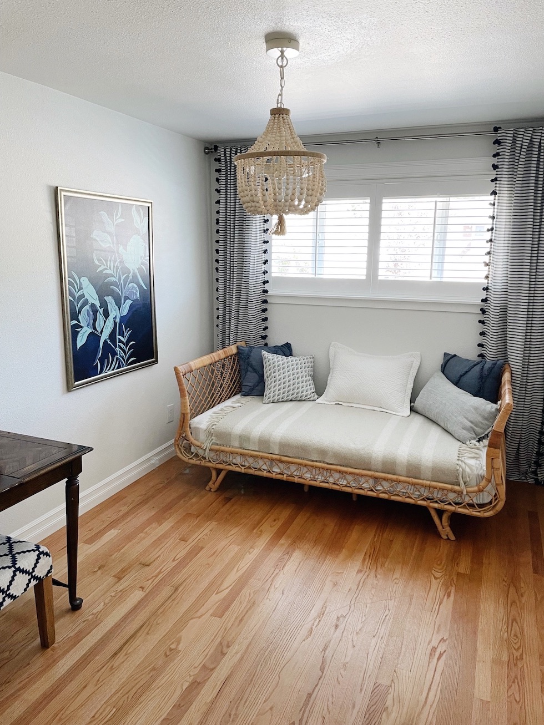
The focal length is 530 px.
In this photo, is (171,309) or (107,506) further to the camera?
(171,309)

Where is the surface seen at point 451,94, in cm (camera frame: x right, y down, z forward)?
(95, -142, 278)

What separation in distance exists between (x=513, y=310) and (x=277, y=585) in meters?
2.30

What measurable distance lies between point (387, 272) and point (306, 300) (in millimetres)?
651

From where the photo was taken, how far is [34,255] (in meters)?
2.72

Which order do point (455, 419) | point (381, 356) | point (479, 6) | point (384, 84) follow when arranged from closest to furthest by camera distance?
point (479, 6) → point (384, 84) → point (455, 419) → point (381, 356)

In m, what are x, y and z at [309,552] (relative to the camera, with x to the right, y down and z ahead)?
(0.20, 1.01, 2.80)

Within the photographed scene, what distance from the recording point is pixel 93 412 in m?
3.21

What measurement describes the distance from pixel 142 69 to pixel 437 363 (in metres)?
2.62

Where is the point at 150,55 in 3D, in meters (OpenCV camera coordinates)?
(-0.52, -1.31, 2.24)

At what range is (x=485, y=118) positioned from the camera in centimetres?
330

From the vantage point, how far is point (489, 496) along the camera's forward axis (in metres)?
2.75

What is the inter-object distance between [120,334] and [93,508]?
3.58ft

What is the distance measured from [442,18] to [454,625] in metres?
2.39

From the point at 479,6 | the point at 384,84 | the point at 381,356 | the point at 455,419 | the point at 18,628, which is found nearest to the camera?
the point at 479,6

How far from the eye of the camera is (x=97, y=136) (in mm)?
3059

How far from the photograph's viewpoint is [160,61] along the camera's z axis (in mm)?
2303

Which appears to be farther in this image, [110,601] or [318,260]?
[318,260]

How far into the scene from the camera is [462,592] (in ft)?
8.11

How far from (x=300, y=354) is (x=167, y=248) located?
1.29 metres

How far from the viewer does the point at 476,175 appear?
3.52 m

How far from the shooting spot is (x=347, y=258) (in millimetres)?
3953

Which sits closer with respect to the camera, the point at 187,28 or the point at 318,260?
the point at 187,28
